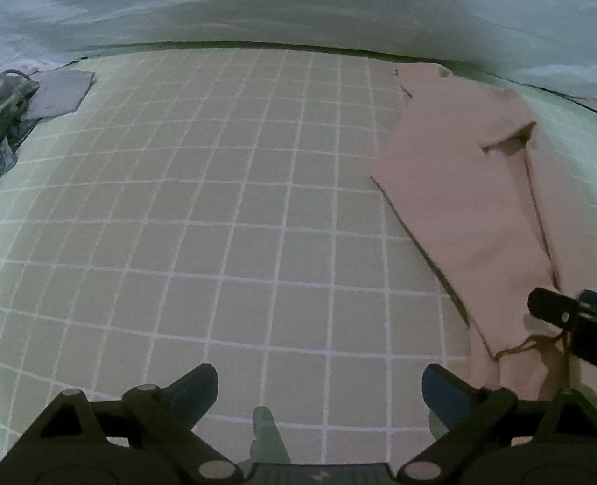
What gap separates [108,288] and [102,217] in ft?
0.255

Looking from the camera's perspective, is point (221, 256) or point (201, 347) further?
point (221, 256)

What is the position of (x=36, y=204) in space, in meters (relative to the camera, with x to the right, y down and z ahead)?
(-0.282, -0.048, 0.290)

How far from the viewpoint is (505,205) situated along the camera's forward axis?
0.283m

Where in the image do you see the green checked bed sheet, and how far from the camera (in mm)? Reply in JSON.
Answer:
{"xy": [227, 236], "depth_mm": 264}

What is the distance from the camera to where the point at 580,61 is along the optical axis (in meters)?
0.374

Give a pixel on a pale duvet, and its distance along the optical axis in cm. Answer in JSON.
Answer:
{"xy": [274, 3], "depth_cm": 39.8}

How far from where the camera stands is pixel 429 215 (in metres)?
0.278

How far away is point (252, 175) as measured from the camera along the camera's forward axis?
0.303m

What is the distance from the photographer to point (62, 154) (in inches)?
13.26

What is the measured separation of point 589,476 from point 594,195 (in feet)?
1.446

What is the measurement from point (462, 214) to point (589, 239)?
0.547ft

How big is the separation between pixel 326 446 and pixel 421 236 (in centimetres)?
17.5

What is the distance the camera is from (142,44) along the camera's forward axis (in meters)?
0.488

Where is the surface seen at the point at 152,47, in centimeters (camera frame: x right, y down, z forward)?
(-25.9, -34.4, 49.4)

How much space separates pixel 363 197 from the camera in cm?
29.0

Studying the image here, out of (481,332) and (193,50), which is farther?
(193,50)

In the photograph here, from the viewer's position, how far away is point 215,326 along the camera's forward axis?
221 millimetres
